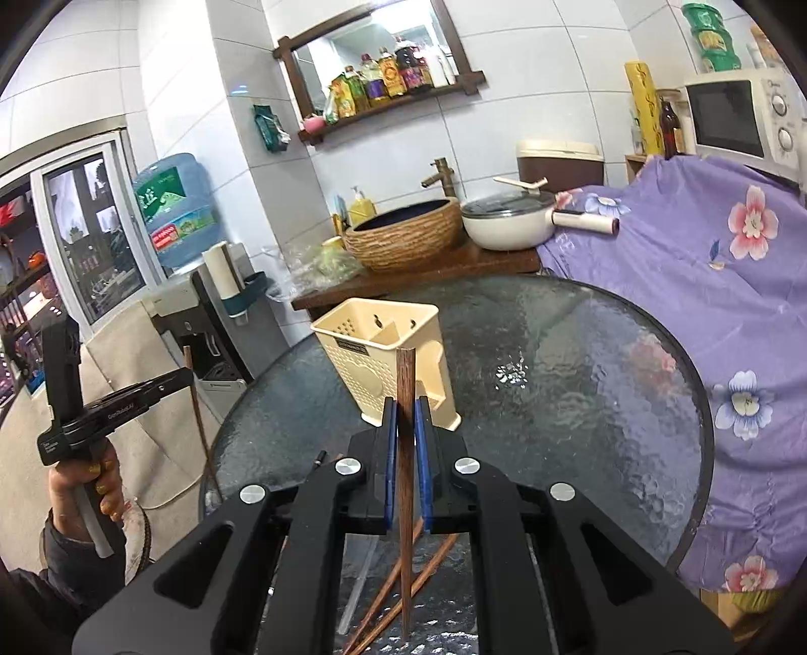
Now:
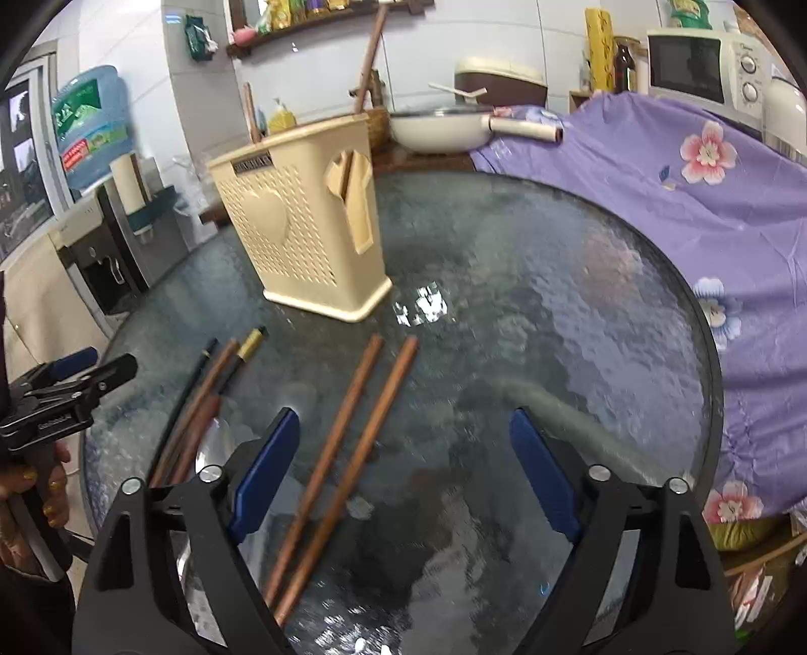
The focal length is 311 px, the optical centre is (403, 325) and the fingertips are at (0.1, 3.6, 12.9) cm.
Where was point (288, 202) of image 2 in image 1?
[382, 378]
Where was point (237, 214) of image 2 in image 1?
[341, 367]
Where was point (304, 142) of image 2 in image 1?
[393, 355]
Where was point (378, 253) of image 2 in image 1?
[450, 402]
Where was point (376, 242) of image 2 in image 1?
[448, 397]
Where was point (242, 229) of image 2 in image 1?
[346, 377]
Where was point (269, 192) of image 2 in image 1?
[367, 368]
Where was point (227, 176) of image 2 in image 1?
[331, 344]
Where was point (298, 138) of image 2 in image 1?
[388, 349]
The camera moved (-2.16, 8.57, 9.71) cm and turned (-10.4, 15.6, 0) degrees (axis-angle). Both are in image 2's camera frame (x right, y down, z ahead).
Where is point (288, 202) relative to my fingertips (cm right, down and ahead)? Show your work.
In image 1: (382, 378)
Lens distortion: too large to triangulate
Depth by eye ≈ 19.8 cm
Right of the camera ≈ -8.2 cm
Down from the camera ≈ -8.8 cm
Offset = (right, down, depth) - fingertips = (-8.2, -8.8, 19.8) - (0.1, 3.6, 12.9) = (-8.3, -12.4, 6.9) cm
If I closed now, would that point be between the fingertips? no
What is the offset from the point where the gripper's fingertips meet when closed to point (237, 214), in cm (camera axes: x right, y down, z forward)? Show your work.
In image 1: (341, 367)
Lens distortion: too large to triangulate
Depth by eye ≈ 23.7 cm
Right of the camera ≈ -14.8 cm
Down from the camera ≈ -9.9 cm
Offset = (right, down, depth) - fingertips = (-14.8, -9.9, 23.7) - (0.1, 3.6, 12.9) = (-14.9, -13.5, 10.8) cm
If I closed now, would that point be between the fingertips? no
